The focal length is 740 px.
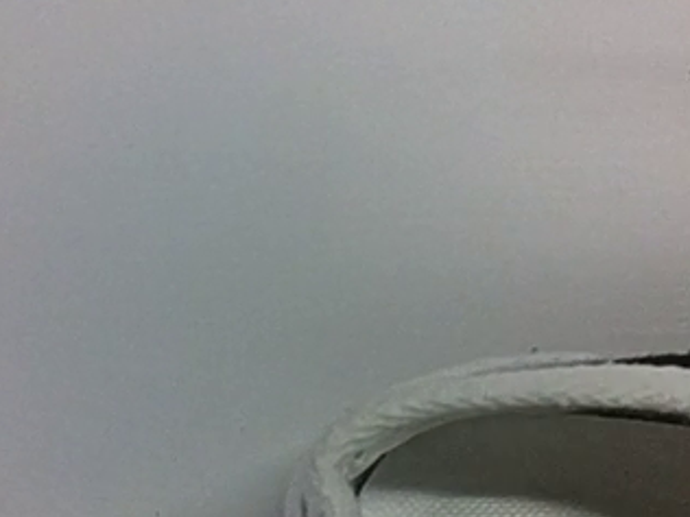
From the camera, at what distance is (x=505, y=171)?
0.211 m

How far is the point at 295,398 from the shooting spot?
7.39 inches

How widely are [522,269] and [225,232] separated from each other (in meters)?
0.086

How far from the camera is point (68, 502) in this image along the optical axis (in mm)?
184

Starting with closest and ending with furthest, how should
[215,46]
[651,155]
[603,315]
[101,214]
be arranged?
[603,315] < [651,155] < [101,214] < [215,46]

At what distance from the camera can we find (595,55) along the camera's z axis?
229 millimetres

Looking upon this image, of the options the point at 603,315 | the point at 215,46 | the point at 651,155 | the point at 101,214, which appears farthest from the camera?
the point at 215,46

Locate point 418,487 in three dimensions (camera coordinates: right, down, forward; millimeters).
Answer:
(14, 42, 133)

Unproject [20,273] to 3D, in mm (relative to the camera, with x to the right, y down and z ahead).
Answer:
(-106, 4, 227)

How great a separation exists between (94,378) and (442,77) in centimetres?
14.2

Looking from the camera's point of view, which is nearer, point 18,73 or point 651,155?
point 651,155

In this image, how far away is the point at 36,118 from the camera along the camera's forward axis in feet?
0.866

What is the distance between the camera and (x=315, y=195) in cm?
22.0

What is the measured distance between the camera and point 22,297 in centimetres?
22.2

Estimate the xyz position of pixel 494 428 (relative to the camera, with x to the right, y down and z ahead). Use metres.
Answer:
(0.028, 0.031, 0.134)

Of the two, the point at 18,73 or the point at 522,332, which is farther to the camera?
the point at 18,73

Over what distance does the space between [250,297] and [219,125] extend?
67 mm

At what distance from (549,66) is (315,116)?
7.7cm

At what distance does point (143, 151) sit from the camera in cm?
24.3

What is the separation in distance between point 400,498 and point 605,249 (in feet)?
0.319

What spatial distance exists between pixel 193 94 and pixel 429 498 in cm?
17.1

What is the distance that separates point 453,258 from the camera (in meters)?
0.200
